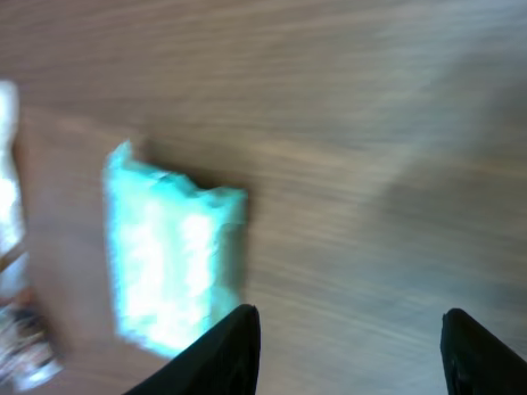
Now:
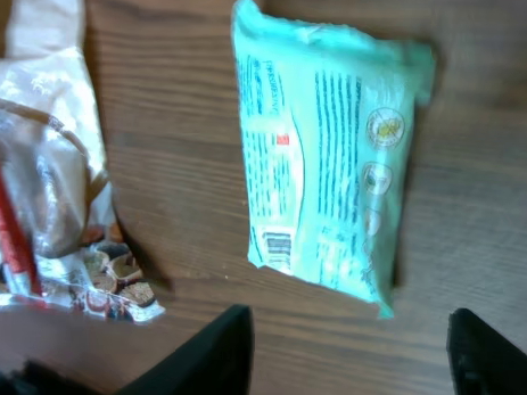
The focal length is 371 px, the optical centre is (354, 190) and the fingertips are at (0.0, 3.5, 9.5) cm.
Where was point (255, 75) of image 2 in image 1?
[116, 204]
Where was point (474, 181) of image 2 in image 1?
[287, 278]
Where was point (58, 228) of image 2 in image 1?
out of view
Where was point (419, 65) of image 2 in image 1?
[224, 205]
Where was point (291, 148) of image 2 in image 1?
[144, 254]
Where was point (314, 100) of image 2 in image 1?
[155, 225]
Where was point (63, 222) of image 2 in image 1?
out of view
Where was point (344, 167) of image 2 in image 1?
[179, 269]
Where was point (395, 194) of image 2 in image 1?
[224, 287]
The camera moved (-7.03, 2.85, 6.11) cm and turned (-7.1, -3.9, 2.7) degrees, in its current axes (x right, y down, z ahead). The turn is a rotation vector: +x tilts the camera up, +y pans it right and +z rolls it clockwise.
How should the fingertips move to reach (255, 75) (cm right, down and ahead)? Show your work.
In image 1: (116, 204)
Lens distortion: small
With the camera's turn undone = (116, 204) rotated by (7.1, 3.9, -2.7) degrees = (150, 169)
Parallax in x = 150 − 255 = -105 px
Pixels from centre = 150 − 354 = -204 px
Depth = (focal length × move right − pixels from centre × move ahead) / parallax = (371 × (-7.03) − (-204) × 6.11) / (-105) = (-2608.13 − (-1246.44)) / (-105) = -1361.69 / (-105) = 13.0 cm
Right of the camera = (x − centre x) × depth / focal length = (255 − 354) × 13.0 / 371 = -3.5 cm
Down from the camera = (y − centre y) × depth / focal length = (75 − 190) × 13.0 / 371 = -4.0 cm
Offset = (right, down, depth) − fingertips = (-3.5, -4.0, 13.0) − (0.0, 3.5, 9.5) = (-3.5, -7.5, 3.5) cm
Between the fingers? no
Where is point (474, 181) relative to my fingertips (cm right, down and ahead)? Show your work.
In image 1: (287, 278)
Lens distortion: small
With the camera's turn undone = (287, 278) rotated by (7.1, 3.9, -2.7) degrees = (317, 232)
Parallax in x = 317 − 474 = -157 px
Pixels from centre = 317 − 354 = -37 px
Depth = (focal length × move right − pixels from centre × move ahead) / parallax = (371 × (-7.03) − (-37) × 6.11) / (-157) = (-2608.13 − (-226.07)) / (-157) = -2382.06 / (-157) = 15.2 cm
Right of the camera = (x − centre x) × depth / focal length = (474 − 354) × 15.2 / 371 = 4.9 cm
Down from the camera = (y − centre y) × depth / focal length = (181 − 190) × 15.2 / 371 = -0.4 cm
Offset = (right, down, depth) − fingertips = (4.9, -0.4, 15.2) − (0.0, 3.5, 9.5) = (4.9, -3.9, 5.7) cm
Between the fingers? no
